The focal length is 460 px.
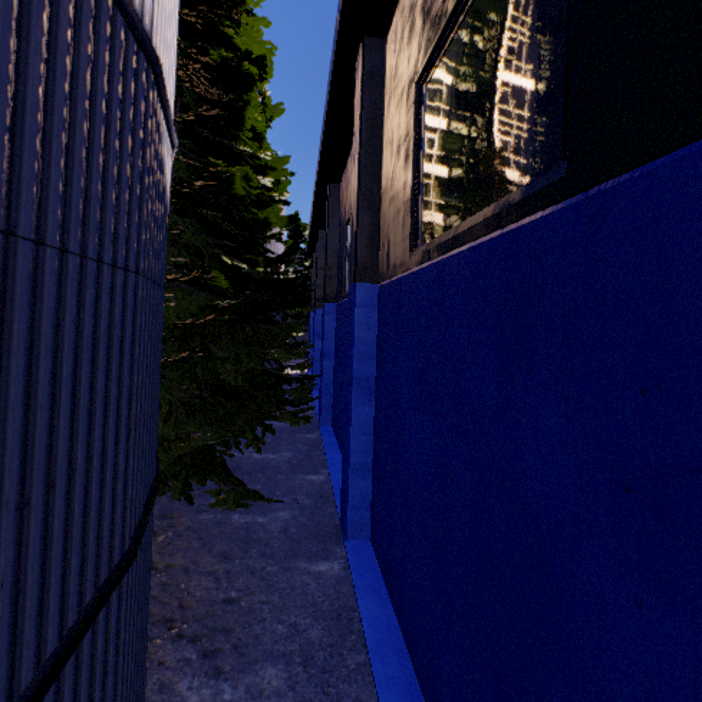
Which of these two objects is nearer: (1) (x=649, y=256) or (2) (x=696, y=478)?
(2) (x=696, y=478)

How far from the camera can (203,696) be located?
570 cm

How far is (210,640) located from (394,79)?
926cm

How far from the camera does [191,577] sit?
813cm

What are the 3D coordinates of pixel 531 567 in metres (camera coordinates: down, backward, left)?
(1.41, -3.09, -1.20)

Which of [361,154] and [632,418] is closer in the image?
[632,418]

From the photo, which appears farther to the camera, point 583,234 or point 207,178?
point 207,178

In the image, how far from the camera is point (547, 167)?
121 inches

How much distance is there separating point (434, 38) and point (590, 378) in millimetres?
5108

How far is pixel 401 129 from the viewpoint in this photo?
7.26 m

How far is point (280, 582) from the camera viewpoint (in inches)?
315

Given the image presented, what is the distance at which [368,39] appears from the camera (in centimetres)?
871

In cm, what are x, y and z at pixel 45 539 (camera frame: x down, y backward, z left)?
(74, -200, 121)

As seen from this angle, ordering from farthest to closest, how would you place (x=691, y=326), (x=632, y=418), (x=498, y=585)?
(x=498, y=585), (x=632, y=418), (x=691, y=326)

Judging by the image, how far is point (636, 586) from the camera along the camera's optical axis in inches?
84.0

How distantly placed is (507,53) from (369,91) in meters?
5.84

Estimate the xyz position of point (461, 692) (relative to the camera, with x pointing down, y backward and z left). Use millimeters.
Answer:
(3031, -4355, -1013)

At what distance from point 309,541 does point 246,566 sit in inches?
53.1

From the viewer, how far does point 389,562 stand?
7.50 metres

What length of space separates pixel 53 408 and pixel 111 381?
1.96 feet

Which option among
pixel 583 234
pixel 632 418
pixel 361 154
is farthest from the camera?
pixel 361 154

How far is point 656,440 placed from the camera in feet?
6.51

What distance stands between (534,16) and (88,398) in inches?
156
